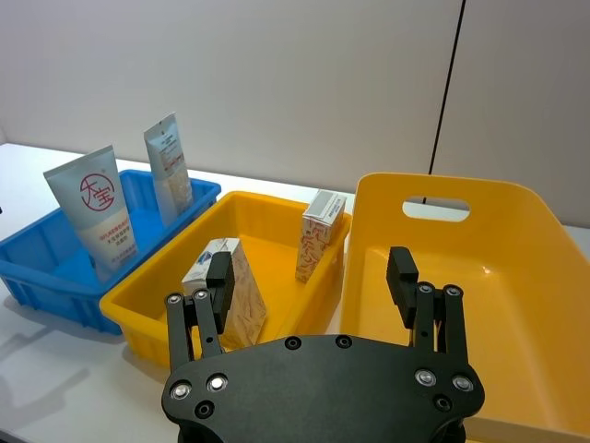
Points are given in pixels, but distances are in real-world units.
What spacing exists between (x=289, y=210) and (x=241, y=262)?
14.5 centimetres

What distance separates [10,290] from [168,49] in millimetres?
441

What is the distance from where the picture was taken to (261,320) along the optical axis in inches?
15.01

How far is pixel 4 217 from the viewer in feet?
1.931

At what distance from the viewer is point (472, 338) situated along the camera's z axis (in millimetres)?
378

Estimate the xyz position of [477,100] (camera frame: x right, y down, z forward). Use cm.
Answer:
(26.0, -17.4, 51.5)

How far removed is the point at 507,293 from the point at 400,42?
360mm

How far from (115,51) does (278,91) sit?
0.316 metres

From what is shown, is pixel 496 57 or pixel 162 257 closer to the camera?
pixel 162 257

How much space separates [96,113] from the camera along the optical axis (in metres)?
0.742

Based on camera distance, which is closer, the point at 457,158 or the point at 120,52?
the point at 457,158

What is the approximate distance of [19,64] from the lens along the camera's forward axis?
0.733 meters

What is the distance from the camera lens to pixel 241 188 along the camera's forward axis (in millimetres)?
665

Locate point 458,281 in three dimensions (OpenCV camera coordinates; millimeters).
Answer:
(204, 75, 451)

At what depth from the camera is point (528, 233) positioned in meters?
0.403

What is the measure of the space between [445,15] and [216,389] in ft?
1.749

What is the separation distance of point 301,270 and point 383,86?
30.9cm

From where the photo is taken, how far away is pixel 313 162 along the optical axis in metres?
0.649

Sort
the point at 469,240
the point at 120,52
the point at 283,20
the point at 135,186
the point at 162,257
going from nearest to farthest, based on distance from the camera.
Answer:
the point at 162,257, the point at 469,240, the point at 283,20, the point at 135,186, the point at 120,52

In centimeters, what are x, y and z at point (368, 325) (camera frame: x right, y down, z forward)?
(8.0, 11.4, 39.7)

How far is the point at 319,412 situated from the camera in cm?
10.1

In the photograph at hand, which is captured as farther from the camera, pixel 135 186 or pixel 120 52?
pixel 120 52

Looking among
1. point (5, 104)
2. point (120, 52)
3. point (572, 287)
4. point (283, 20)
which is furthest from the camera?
point (5, 104)
